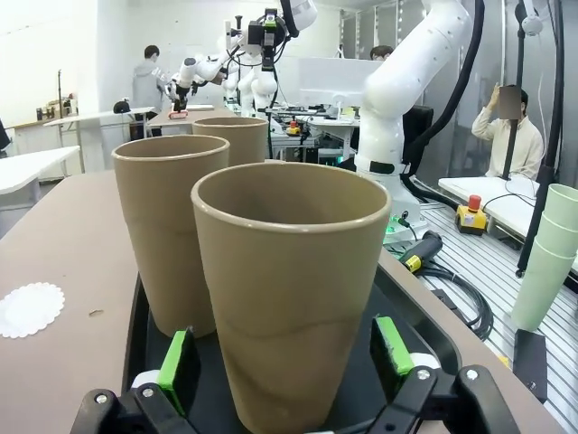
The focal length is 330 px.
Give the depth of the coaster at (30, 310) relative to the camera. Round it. 10 inches
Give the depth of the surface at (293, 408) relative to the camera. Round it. 6 inches
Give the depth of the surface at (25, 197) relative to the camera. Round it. 35 inches
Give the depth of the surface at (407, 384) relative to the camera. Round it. 4 inches
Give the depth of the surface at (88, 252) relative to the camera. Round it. 15 inches
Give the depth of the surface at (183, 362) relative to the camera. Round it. 5 inches
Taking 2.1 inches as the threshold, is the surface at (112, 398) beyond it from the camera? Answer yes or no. yes
